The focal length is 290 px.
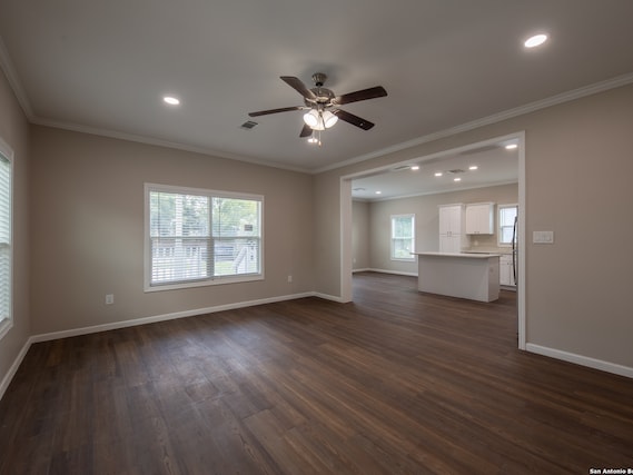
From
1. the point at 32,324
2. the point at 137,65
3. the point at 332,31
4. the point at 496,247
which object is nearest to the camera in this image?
the point at 332,31

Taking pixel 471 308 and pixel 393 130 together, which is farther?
pixel 471 308

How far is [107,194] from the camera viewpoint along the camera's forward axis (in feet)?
13.6

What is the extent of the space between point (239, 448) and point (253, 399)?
532mm

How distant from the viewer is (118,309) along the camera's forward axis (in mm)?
4215

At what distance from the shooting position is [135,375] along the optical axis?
9.11 feet

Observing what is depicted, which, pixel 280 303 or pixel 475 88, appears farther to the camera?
pixel 280 303

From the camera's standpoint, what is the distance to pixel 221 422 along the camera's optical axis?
2054 mm

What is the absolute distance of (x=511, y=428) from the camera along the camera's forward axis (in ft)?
6.12

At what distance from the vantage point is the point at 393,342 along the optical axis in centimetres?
351

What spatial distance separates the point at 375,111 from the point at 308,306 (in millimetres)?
3452

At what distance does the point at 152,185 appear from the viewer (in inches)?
175

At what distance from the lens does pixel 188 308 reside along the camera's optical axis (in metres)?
4.77

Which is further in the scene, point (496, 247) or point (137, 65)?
point (496, 247)

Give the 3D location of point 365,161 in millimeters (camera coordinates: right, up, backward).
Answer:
(882, 1342, -5152)

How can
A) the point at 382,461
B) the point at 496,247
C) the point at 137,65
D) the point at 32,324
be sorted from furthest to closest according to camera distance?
the point at 496,247, the point at 32,324, the point at 137,65, the point at 382,461

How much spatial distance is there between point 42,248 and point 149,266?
116 centimetres

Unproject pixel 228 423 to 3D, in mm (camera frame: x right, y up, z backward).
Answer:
(-596, -1274, -2038)

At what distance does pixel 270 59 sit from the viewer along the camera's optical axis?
2398mm

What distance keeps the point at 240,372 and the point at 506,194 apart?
25.0ft

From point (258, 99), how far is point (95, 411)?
3.01 metres

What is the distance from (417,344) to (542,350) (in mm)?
1275

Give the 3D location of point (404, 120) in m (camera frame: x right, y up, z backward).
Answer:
(1.10, 1.45, -3.58)
